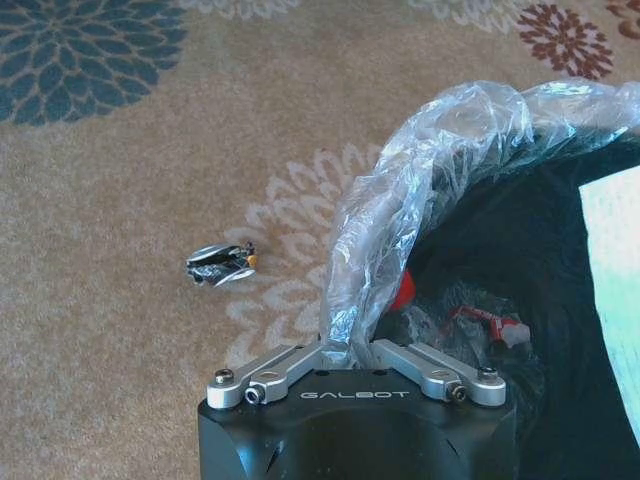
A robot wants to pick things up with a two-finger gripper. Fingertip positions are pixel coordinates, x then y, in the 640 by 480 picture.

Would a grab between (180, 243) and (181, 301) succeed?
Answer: No

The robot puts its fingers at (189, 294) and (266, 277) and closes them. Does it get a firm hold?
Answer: No

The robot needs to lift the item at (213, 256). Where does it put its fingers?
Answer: [[183, 275], [260, 261]]

